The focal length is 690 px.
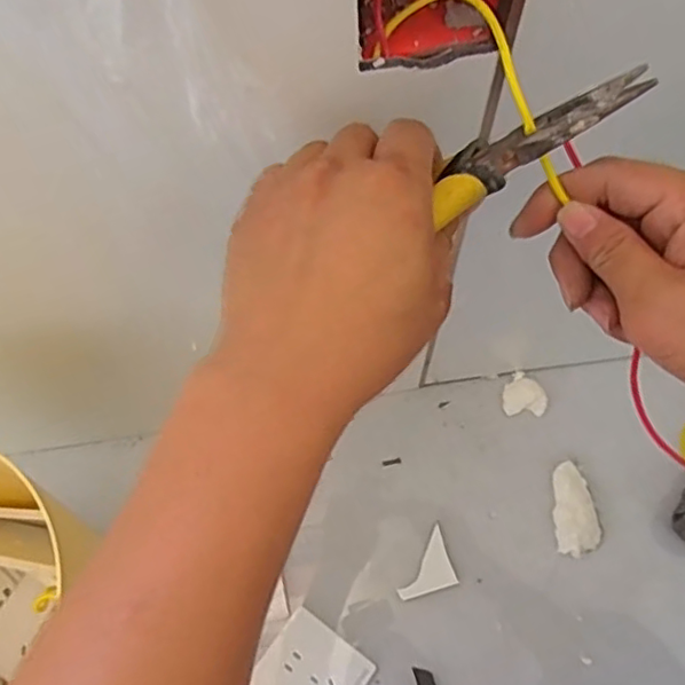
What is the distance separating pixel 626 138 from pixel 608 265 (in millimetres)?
461

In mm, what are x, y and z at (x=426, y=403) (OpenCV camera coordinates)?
(88, 64, 726)

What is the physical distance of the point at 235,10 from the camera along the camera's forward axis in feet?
0.895

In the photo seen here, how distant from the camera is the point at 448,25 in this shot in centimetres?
32.2

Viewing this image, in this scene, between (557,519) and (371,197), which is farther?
(557,519)

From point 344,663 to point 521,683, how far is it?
0.537 feet

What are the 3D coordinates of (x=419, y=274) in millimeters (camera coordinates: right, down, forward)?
(29, -26, 259)

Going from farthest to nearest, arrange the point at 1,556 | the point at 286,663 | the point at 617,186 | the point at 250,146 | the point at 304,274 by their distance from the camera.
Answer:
the point at 286,663 → the point at 1,556 → the point at 250,146 → the point at 617,186 → the point at 304,274

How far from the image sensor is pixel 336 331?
244 millimetres

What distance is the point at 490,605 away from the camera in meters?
0.656

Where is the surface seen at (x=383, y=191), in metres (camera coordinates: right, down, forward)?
(0.015, -0.056, 0.257)

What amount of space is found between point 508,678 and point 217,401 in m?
0.531

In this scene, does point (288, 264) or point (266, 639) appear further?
point (266, 639)

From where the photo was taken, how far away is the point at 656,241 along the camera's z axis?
291 mm

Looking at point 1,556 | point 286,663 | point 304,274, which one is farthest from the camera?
point 286,663

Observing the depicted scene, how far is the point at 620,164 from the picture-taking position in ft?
0.936

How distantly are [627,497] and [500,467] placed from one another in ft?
0.443

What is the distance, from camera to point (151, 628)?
200 millimetres

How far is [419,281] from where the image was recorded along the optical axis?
259 millimetres

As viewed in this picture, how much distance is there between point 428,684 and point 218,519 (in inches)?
19.65

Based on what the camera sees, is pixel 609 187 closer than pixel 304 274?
No

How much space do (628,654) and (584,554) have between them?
0.313ft

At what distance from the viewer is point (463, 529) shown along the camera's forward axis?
0.682 metres
